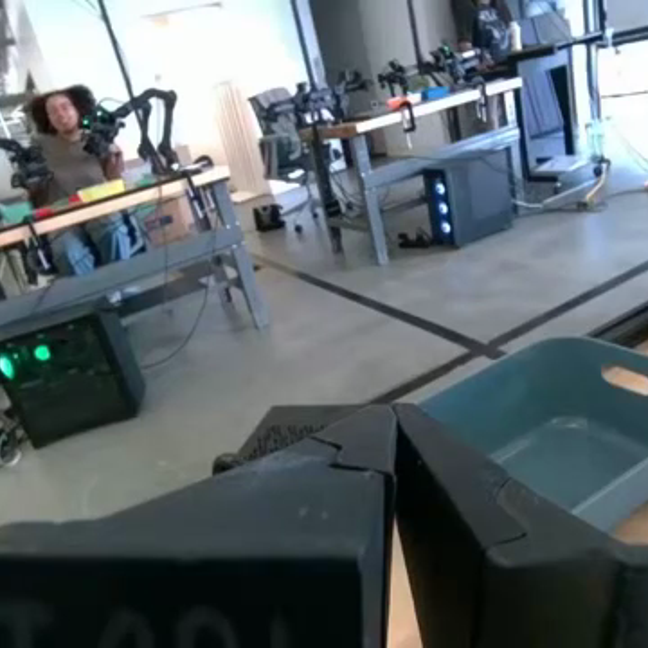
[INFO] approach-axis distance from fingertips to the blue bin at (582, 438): 8.7 inches.
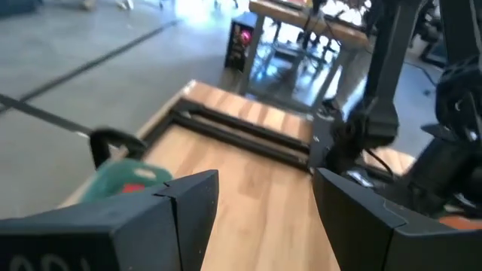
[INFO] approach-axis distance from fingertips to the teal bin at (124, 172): 9.0 inches.
